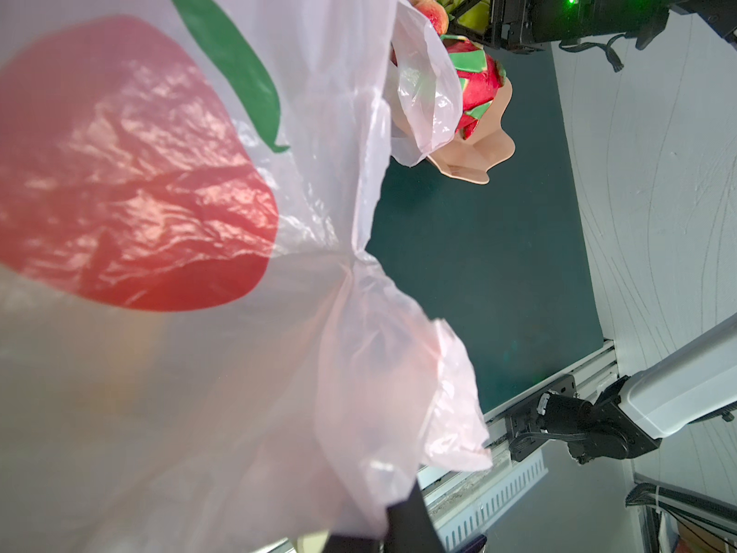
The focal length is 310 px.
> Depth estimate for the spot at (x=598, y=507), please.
55.9 cm
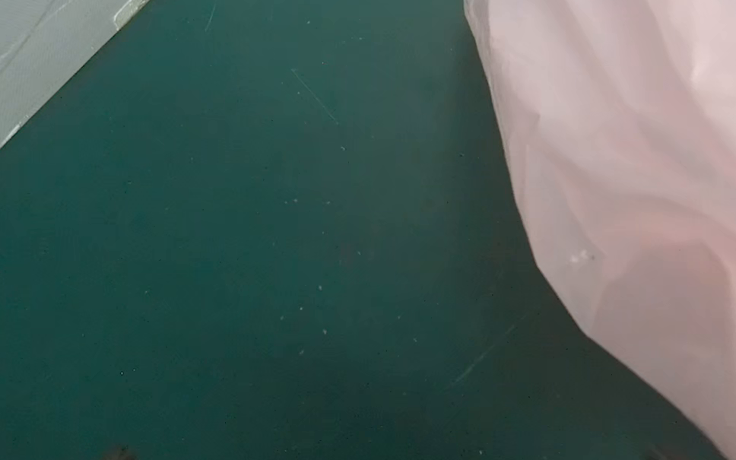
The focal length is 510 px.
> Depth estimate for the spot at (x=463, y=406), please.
17.5 cm
